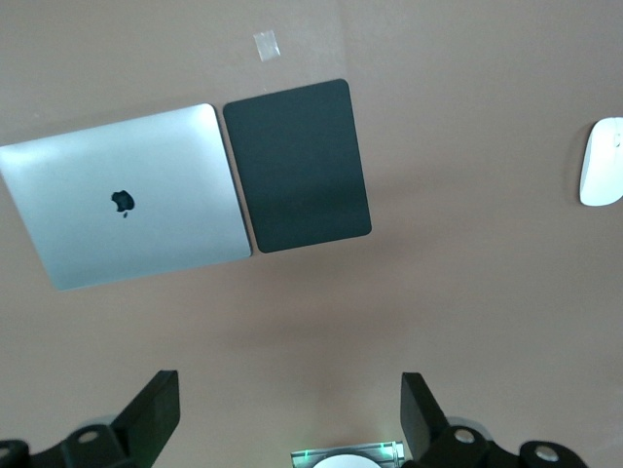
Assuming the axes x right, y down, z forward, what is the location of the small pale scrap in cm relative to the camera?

[-5.9, -23.8, 45.0]

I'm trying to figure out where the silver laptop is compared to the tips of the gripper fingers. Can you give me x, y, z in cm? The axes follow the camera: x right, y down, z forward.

[-23.8, -11.5, 34.3]

